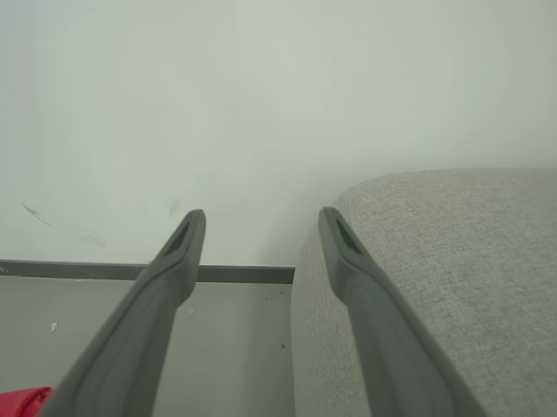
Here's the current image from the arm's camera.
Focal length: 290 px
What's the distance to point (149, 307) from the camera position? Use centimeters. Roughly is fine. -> Depth: 7 centimeters.
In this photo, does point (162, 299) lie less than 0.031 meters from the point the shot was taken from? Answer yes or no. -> no
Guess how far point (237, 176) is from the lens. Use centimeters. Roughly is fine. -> Close to 42 centimeters.
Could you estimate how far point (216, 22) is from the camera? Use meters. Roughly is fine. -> I'd say 0.30 meters.
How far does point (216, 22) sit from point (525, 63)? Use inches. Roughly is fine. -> Somewhere around 14 inches.
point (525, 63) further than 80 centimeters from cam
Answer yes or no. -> no
